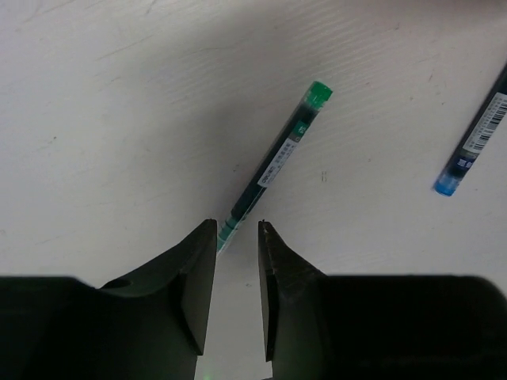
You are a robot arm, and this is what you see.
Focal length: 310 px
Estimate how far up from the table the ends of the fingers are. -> 3.3 cm.
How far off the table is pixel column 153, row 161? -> 0.0 cm.
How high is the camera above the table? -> 14.9 cm.
